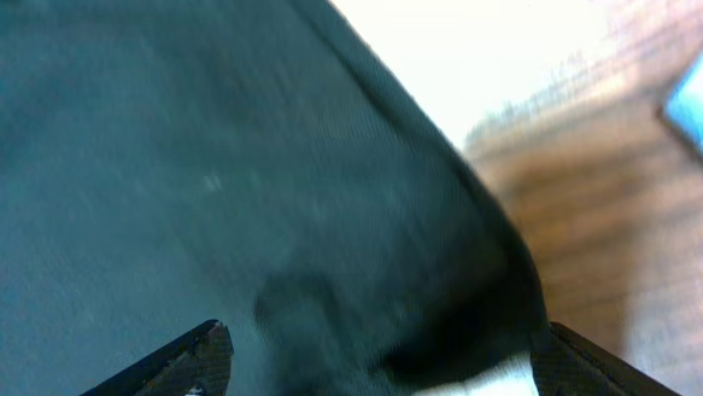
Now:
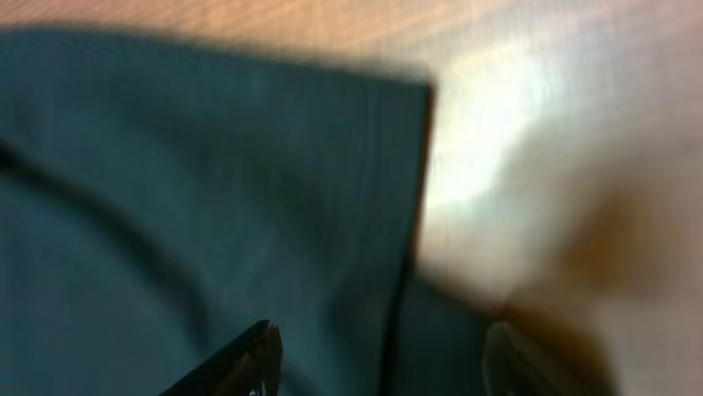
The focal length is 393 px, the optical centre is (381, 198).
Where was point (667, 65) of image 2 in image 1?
out of view
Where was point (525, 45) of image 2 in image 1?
out of view
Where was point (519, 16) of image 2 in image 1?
out of view
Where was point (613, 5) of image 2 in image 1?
out of view
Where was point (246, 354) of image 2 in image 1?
on the gripper
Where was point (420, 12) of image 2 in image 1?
out of view
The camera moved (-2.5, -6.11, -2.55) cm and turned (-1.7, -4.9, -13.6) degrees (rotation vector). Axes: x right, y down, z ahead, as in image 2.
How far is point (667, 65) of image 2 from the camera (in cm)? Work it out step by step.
Same point in image 1: out of view, so can't triangulate
Depth by eye ≈ 10.4 cm
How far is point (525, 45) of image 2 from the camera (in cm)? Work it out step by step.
Same point in image 1: out of view, so can't triangulate
Depth by eye ≈ 11.7 cm
